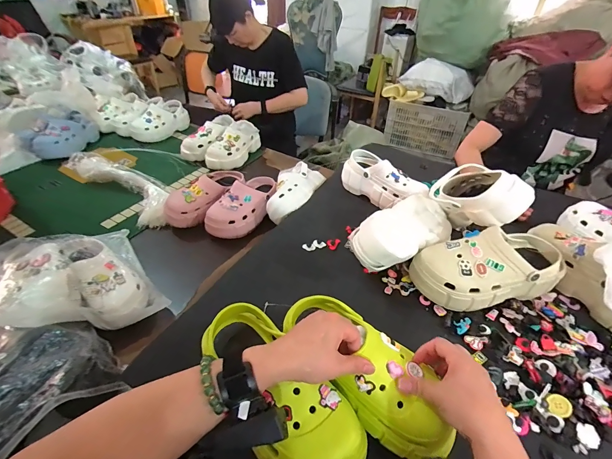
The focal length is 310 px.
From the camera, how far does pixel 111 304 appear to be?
59.8cm

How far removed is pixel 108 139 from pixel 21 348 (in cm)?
100.7

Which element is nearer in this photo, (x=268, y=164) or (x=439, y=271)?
(x=439, y=271)

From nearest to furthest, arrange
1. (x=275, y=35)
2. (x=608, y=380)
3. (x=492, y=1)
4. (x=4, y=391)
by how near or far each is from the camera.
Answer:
(x=4, y=391), (x=608, y=380), (x=275, y=35), (x=492, y=1)

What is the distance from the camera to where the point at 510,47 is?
7.217 feet

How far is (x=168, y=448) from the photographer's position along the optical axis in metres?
0.302

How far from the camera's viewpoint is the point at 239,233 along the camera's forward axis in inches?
33.39

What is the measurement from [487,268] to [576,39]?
7.850 feet

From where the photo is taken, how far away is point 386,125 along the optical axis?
2735 millimetres

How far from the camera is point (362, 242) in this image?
0.564m

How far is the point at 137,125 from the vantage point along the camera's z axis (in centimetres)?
127.7

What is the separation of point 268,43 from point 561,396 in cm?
158.1

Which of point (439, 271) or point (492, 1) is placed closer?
point (439, 271)

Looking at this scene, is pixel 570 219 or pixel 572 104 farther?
pixel 572 104

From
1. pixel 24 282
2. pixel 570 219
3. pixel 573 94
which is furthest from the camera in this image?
pixel 573 94

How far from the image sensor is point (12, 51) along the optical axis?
4.720ft

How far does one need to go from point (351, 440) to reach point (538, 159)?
1.058 m

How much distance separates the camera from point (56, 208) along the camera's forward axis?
0.943 m

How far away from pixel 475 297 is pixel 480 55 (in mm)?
2492

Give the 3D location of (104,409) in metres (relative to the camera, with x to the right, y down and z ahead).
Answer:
(-0.196, 0.175, 0.303)

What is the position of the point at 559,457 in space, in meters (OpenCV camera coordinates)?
(0.330, 0.297, 0.406)

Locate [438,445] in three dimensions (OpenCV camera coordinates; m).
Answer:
(0.152, 0.246, 0.356)

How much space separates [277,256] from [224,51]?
1.242 metres
